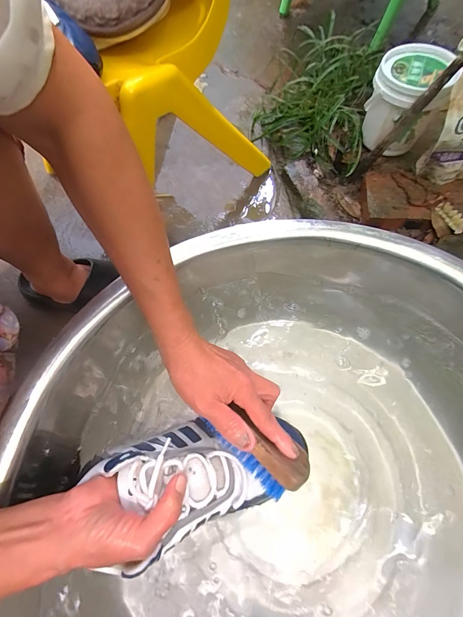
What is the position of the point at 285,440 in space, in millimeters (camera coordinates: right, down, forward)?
(53, 128, 294)

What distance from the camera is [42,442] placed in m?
0.40

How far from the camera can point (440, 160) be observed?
491mm

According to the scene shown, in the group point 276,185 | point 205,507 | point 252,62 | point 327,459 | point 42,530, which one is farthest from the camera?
point 252,62

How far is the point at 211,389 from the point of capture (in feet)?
0.92

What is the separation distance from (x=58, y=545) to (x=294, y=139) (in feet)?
2.29

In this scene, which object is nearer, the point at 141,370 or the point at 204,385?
the point at 204,385

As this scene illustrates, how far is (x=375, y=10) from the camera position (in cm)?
73.5

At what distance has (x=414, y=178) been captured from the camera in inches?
21.35

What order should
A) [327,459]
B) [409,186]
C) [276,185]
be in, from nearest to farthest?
[327,459], [409,186], [276,185]

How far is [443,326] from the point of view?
1.313 feet

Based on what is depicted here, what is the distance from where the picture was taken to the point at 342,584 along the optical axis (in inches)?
14.78

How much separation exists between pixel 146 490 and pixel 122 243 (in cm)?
22.3

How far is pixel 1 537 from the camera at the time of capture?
233 millimetres

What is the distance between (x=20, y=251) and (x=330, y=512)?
1.705ft

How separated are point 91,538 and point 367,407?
1.220 ft

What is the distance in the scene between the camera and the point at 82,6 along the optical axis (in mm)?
305

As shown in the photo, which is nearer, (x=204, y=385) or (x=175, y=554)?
(x=204, y=385)

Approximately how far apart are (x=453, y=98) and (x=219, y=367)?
49.0cm

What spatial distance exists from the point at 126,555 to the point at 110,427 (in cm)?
15.7

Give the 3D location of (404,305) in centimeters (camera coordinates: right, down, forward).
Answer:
(23.7, -0.4, 41.2)

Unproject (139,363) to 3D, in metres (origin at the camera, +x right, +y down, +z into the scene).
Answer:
(-0.124, 0.074, 0.401)
